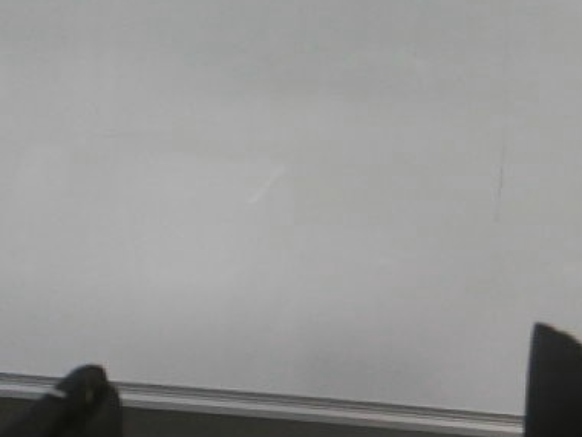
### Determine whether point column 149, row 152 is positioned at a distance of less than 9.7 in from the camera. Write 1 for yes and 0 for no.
0

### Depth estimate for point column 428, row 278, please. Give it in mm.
371 mm

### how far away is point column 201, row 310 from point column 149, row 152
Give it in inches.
3.7 in

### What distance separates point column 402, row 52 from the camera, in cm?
30.8 cm

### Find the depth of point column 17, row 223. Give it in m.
0.378 m

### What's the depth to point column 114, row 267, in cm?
38.7 cm

